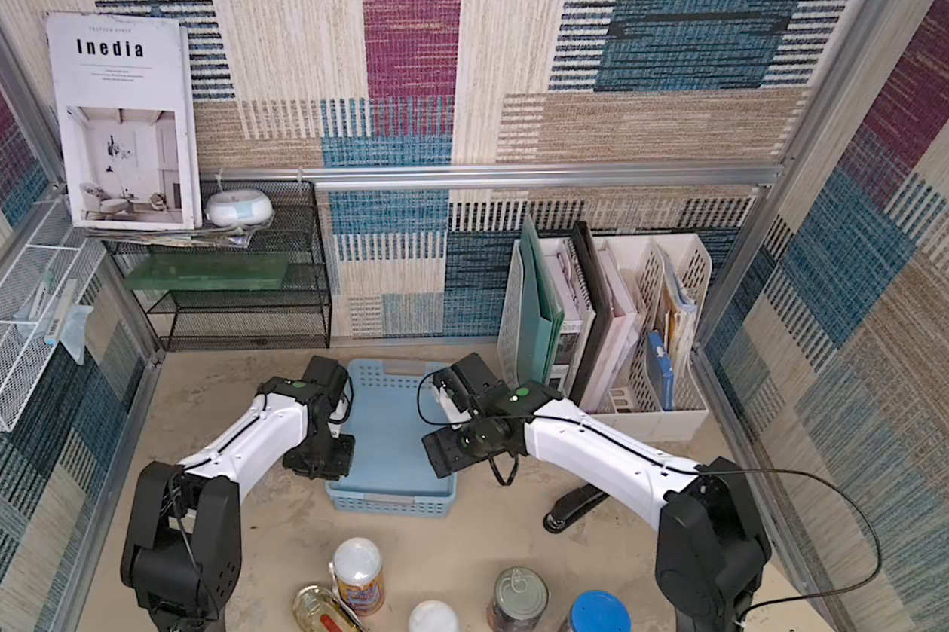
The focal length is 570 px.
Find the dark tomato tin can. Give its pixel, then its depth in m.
(521, 597), 0.784 m
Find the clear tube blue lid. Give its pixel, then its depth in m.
(598, 623), 0.662 m
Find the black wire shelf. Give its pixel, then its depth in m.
(246, 279), 0.957 m
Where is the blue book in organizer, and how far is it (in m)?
(656, 341), 0.976 m
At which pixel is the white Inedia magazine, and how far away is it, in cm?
(131, 142), 79.4 cm
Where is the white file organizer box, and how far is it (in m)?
(620, 319), 0.838 m
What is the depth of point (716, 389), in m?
1.200
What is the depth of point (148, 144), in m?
0.799
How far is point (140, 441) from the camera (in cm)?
108.2
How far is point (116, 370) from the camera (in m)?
1.139
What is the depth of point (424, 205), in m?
1.029
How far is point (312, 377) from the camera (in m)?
0.791
